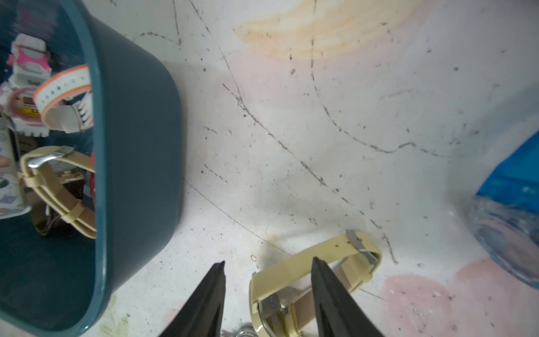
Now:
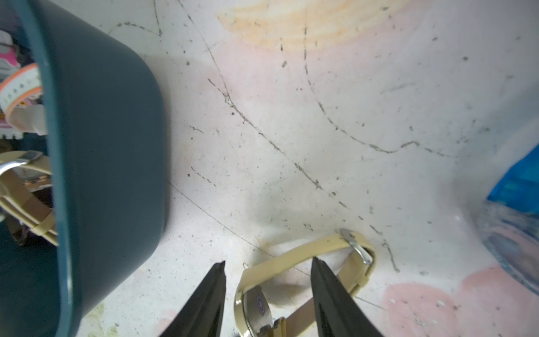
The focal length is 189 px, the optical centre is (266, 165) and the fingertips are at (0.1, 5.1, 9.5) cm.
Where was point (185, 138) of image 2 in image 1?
[200, 138]
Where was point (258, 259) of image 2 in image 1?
[265, 252]
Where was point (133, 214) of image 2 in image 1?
[154, 205]
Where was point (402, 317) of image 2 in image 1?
[401, 307]
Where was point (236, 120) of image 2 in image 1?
[248, 121]
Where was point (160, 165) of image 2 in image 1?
[177, 162]
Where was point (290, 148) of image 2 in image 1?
[297, 148]
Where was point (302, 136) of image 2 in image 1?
[308, 136]
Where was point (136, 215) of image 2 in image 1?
[156, 206]
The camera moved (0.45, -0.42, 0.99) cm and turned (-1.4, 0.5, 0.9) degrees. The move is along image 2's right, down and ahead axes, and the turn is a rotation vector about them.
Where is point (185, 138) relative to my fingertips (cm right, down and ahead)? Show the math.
In image 1: (200, 138)
Lens distortion: small
With the camera's turn undone = (200, 138) rotated by (1.4, -0.5, -0.9) degrees = (197, 134)
Disparity in x = 197 − 185 = 12 px
Pixels from centre = 197 − 266 = -69 px
Depth = (focal length × move right − pixels from centre × move ahead) ÷ disparity = (189 × 0.45 − (-69) × 0.99) ÷ 12 = (85.05 − (-68.31)) ÷ 12 = 153.36 ÷ 12 = 12.8 cm
Right of the camera = (x − centre x) × depth ÷ focal length = (185 − 266) × 12.8 ÷ 189 = -5.5 cm
Down from the camera = (y − centre y) × depth ÷ focal length = (138 − 165) × 12.8 ÷ 189 = -1.8 cm
From the fingertips = (right, down, depth) − fingertips = (-5.5, -1.8, 12.8) − (0.1, 5.1, 9.5) = (-5.6, -6.9, 3.3) cm
Is that point where the fingertips would close? no
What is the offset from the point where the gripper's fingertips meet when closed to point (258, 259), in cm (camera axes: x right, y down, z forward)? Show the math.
In image 1: (265, 252)
Lens distortion: small
With the camera's turn undone = (265, 252) rotated by (1.4, -0.5, -0.9) degrees = (265, 246)
Disparity in y = 246 − 259 = -13 px
Pixels from centre = 246 − 165 = 81 px
Depth = (focal length × move down − pixels from centre × move ahead) ÷ disparity = (189 × (-0.42) − 81 × 0.99) ÷ (-13) = (-79.38 − 80.19) ÷ (-13) = -159.57 ÷ (-13) = 12.3 cm
Right of the camera ≈ -0.5 cm
Down from the camera ≈ 5.7 cm
From the fingertips = (right, down, depth) − fingertips = (-0.5, 5.7, 12.3) − (0.1, 5.1, 9.5) = (-0.6, 0.6, 2.8) cm
Is that point where the fingertips would close? no
